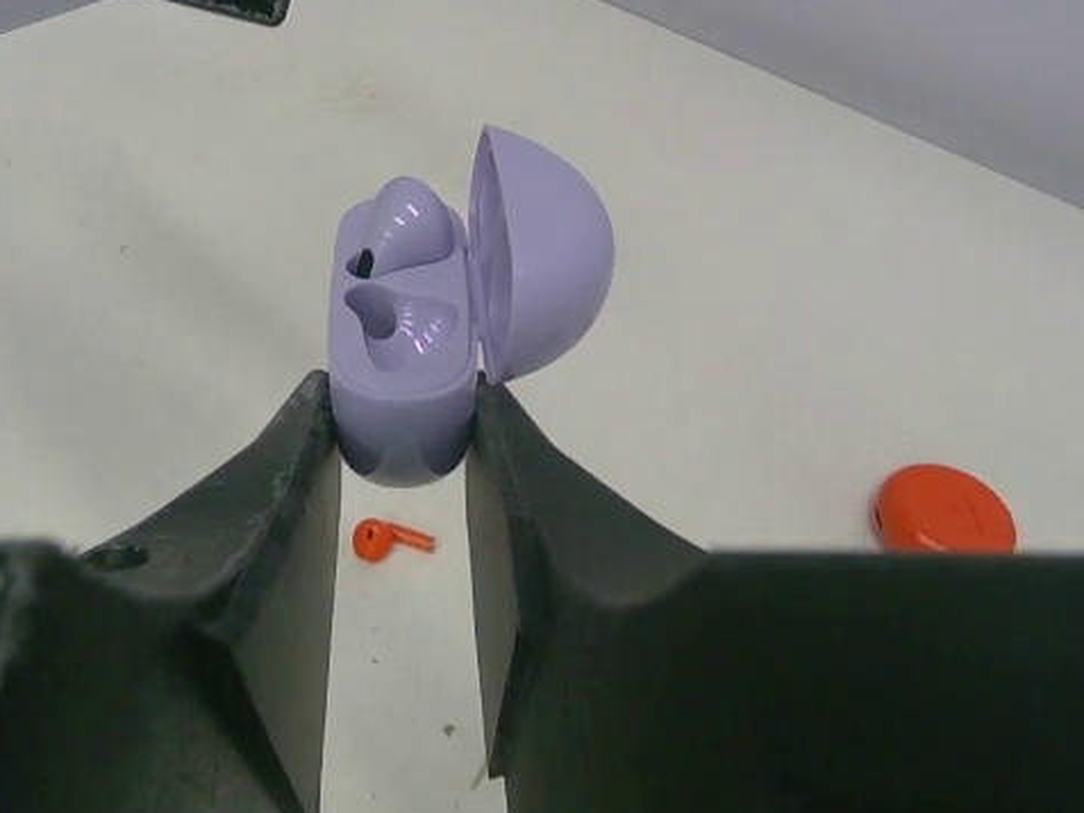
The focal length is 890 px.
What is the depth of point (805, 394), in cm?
40.5
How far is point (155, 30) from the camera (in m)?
0.67
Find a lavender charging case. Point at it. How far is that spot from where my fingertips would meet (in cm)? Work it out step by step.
Where the fingertips would meet: at (406, 392), depth ≈ 14.9 cm
Lavender charging case: at (419, 294), depth ≈ 12.4 cm
Ahead = object depth − fingertip depth = 12.4 − 14.9 = -2.5 cm
Right of the fingertips ≈ 0.2 cm
Down from the fingertips ≈ -1.7 cm
Total distance = √(ahead² + right² + down²) = √((-2.5)² + 0.2² + (-1.7)²) = 3.0 cm
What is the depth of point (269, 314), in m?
0.44
